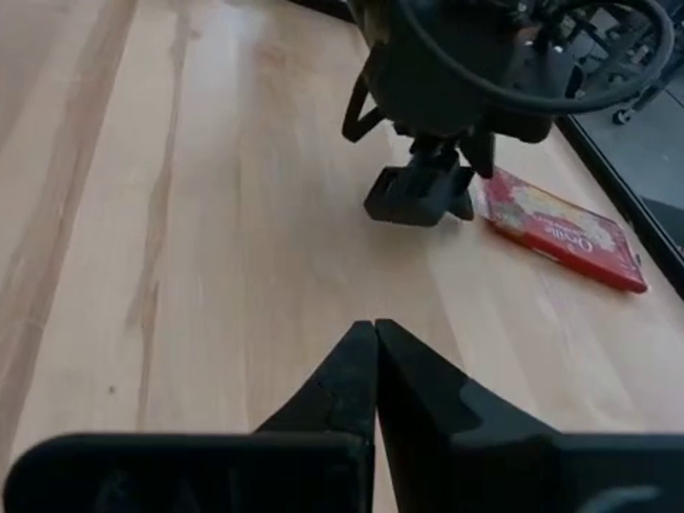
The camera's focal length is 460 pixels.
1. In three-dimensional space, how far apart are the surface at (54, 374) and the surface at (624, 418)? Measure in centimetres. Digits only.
35.0
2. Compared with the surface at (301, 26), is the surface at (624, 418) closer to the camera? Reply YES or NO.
YES
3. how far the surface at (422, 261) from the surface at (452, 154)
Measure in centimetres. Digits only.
7.9
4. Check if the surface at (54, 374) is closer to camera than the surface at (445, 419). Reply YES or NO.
NO
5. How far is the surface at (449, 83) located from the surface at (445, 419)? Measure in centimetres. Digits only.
19.2
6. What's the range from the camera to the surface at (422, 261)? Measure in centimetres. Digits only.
34.5
